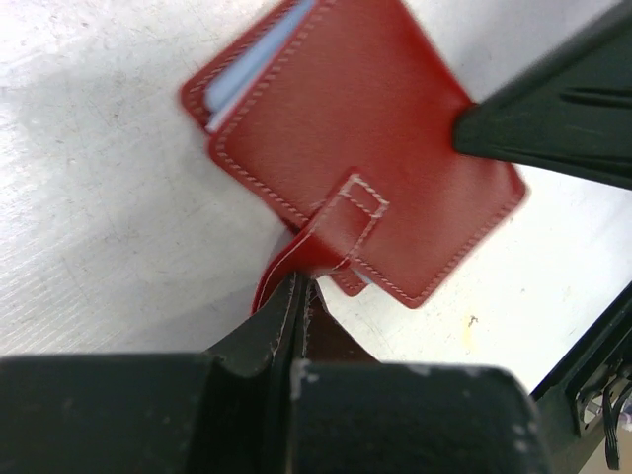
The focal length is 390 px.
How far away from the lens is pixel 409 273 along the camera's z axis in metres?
0.15

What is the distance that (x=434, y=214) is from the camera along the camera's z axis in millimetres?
144

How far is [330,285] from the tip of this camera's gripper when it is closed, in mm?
17

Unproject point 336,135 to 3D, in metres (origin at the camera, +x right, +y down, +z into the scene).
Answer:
(0.007, -0.034, 0.124)

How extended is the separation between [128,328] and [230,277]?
0.04 meters

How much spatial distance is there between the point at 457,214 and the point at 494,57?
0.09 metres

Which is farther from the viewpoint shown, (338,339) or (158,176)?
(158,176)

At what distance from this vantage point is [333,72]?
11.8cm

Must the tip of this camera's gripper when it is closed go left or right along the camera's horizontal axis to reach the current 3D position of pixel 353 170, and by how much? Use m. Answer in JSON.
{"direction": "right", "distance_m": 0.018}

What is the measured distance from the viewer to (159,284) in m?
0.13

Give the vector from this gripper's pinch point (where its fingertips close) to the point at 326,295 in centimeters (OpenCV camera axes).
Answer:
(1.0, 0.6, 1.3)

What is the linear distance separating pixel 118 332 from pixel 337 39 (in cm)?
11.4

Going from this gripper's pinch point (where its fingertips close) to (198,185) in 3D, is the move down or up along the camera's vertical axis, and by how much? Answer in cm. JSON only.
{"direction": "up", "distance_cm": 3.5}

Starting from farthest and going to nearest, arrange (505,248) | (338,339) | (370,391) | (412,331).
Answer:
(505,248), (412,331), (338,339), (370,391)

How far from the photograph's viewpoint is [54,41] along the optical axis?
98 millimetres

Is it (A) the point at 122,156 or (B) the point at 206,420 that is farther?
(A) the point at 122,156

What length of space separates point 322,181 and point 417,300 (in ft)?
0.21

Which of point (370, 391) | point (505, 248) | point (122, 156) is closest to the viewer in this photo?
point (370, 391)

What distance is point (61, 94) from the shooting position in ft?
0.33

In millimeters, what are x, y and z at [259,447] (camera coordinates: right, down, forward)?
(-9, 33, 62)

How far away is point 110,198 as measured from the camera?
11.4cm

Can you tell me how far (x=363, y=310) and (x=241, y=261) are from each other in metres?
0.07

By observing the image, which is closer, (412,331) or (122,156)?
(122,156)

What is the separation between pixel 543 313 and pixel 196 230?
0.784 feet

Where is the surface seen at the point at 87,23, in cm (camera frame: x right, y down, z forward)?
(-6.0, -5.7, 10.1)

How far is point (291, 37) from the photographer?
0.11 m

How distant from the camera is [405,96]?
128 mm
